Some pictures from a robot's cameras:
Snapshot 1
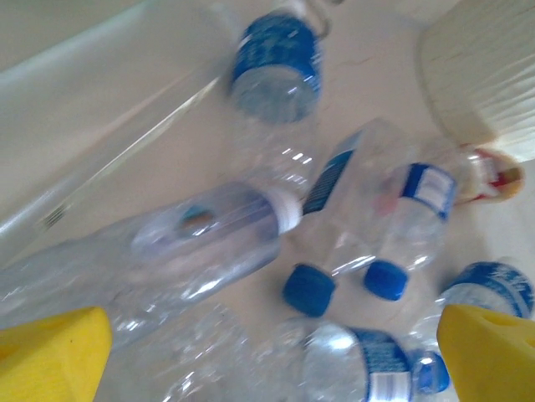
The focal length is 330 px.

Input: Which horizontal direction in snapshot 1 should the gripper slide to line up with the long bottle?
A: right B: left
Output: B
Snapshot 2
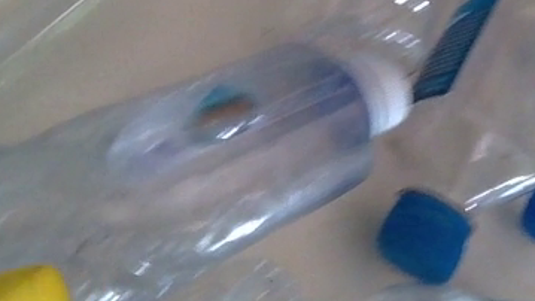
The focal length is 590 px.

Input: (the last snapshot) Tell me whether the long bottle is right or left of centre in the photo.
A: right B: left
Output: B
